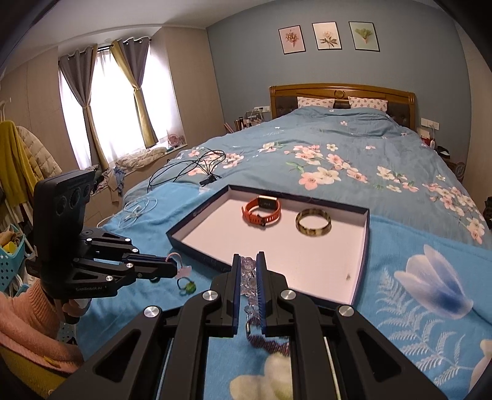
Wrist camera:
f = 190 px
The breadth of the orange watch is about 7cm.
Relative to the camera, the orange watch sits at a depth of 37cm.
